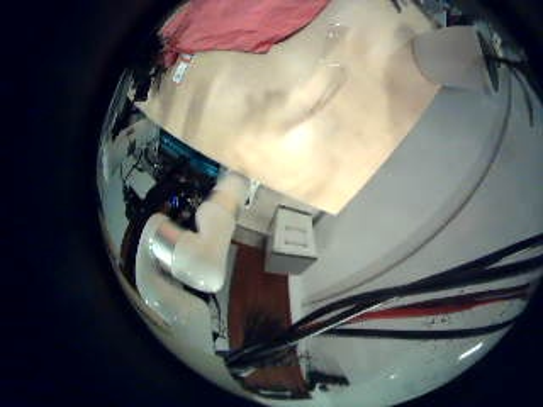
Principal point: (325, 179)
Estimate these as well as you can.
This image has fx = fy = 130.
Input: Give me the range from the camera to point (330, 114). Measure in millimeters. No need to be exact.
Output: 276
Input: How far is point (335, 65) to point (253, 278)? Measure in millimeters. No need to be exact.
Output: 1671
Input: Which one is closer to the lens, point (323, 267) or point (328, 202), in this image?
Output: point (328, 202)
